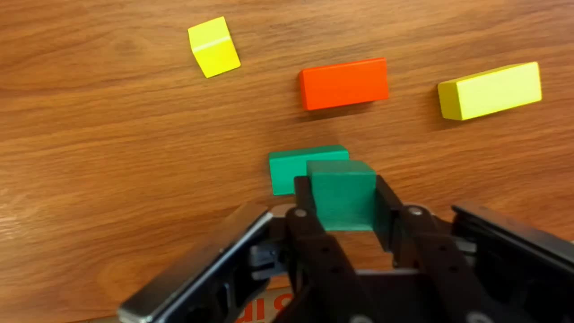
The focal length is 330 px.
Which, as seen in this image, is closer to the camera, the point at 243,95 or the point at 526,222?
the point at 243,95

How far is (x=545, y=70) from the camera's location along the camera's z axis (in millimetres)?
267

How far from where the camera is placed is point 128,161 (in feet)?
0.89

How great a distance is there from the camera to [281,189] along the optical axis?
250mm

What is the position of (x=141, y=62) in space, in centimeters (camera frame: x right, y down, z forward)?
(-11.3, -7.8, 25.7)

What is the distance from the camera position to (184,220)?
279 mm

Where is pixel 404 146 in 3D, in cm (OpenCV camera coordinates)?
(10.0, -1.3, 27.6)

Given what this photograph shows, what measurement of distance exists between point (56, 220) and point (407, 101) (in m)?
0.31

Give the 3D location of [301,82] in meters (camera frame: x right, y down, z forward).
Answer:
(0.012, -0.060, 0.246)

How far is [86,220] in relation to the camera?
277 mm

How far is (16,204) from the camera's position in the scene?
0.896 feet

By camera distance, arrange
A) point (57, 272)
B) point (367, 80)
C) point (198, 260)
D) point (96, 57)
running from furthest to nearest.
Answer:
point (57, 272)
point (96, 57)
point (367, 80)
point (198, 260)

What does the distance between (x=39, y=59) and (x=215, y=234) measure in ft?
0.80

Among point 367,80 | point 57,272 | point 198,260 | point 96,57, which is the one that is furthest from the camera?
point 57,272

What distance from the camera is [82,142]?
0.27 meters

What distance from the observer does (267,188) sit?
0.28 m

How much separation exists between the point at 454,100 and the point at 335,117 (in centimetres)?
9.0

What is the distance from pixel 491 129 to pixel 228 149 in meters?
0.22

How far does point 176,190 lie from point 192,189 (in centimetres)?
1.3

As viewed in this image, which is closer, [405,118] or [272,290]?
[405,118]

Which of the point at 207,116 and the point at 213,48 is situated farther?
the point at 207,116

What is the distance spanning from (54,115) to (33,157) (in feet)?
0.13

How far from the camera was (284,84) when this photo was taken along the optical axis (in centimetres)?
26.3
